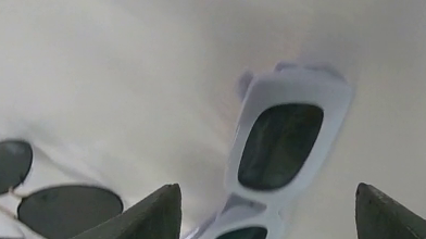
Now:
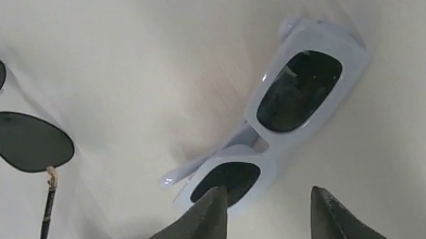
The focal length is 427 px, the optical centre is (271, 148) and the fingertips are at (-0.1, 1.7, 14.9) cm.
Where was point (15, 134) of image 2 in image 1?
[55, 209]
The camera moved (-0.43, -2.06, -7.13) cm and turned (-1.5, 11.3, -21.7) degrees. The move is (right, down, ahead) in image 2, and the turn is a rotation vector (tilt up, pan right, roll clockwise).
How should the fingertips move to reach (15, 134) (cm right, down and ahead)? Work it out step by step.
In image 1: (55, 209)
Lens distortion: small
Without the rotation = (55, 209) rotated by (1.5, -11.3, 21.7) degrees = (-69, 93)
Shift in x = -69 − 15 = -84 px
Pixels from centre = -69 − 271 = -340 px
Depth = (focal length × move right − pixels from centre × move ahead) / shift = (427 × (-0.43) − (-340) × (-7.13)) / (-84) = (-183.61 − 2424.2) / (-84) = -2607.81 / (-84) = 31.0 cm
Right of the camera ≈ -18.8 cm
Down from the camera ≈ -1.1 cm
From the fingertips = (right, down, depth) − fingertips = (-18.8, -1.1, 31.0) − (-0.1, 1.7, 14.9) = (-18.7, -2.8, 16.1) cm
Between the fingers? no
